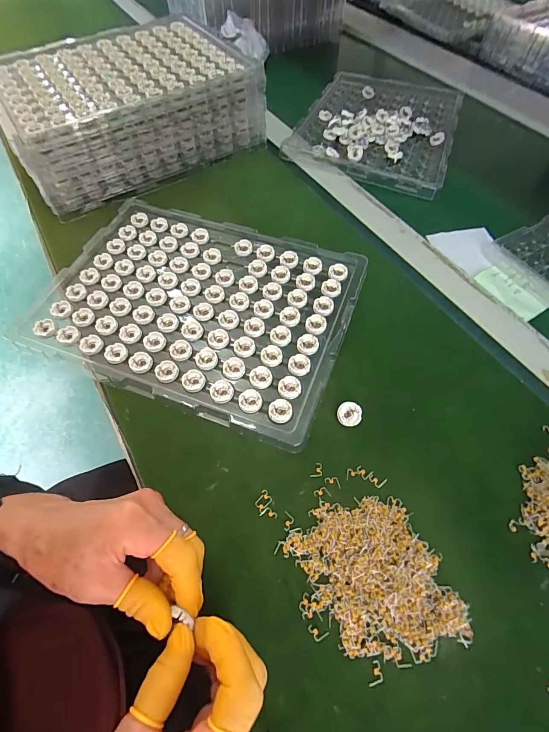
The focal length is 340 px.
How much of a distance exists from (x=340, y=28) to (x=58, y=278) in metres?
0.912

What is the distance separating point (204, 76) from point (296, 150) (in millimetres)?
162

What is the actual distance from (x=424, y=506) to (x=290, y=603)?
0.450 feet

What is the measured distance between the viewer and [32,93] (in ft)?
1.509

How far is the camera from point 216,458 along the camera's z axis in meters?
0.318

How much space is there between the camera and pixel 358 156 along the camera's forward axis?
1.809 feet

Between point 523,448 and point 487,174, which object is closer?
point 523,448

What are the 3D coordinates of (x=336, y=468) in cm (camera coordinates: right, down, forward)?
(5.7, 9.4, 31.0)

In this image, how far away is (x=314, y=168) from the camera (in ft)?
1.768

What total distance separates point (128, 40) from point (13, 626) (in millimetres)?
762

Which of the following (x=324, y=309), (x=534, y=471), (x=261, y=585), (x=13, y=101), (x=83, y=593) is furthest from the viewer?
(x=13, y=101)

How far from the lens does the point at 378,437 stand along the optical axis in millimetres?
324

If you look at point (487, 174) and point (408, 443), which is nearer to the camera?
point (408, 443)

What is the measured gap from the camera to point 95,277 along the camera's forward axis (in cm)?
42.4

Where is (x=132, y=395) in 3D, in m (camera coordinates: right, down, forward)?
(-0.146, 0.031, 0.351)

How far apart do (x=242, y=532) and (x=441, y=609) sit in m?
0.161

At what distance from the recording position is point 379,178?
0.529 metres

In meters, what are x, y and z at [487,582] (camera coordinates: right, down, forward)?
(0.167, 0.171, 0.263)

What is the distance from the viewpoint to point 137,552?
20.5cm

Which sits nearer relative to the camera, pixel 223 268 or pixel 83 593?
pixel 83 593

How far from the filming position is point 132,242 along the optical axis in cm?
45.4

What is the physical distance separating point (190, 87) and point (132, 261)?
253mm

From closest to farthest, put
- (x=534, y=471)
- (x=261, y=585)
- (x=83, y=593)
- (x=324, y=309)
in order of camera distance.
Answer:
(x=83, y=593)
(x=261, y=585)
(x=534, y=471)
(x=324, y=309)
